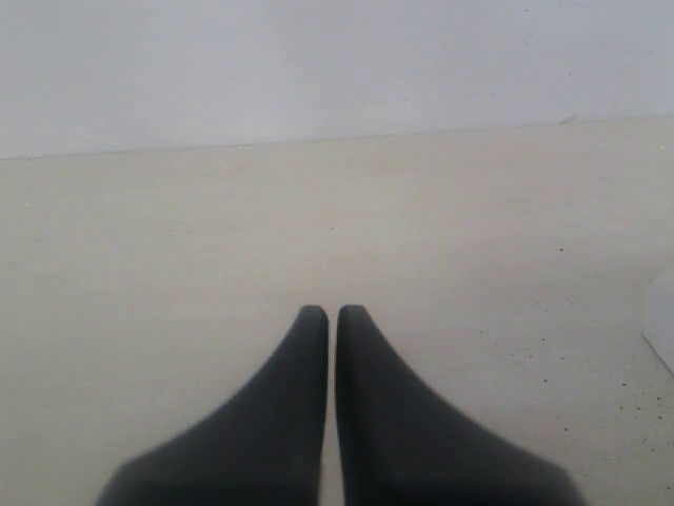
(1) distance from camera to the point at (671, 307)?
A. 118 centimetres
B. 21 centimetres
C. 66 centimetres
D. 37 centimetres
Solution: D
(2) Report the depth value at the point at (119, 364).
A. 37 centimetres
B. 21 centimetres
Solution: A
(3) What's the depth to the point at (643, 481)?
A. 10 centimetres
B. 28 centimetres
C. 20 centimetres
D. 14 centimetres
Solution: B
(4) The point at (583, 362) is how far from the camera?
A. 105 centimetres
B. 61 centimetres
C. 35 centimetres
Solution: C
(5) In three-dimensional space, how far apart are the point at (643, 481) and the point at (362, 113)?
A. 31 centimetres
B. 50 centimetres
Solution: B
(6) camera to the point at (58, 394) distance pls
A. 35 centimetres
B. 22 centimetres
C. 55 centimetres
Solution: A
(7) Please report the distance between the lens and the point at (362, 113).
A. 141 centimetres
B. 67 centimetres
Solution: B
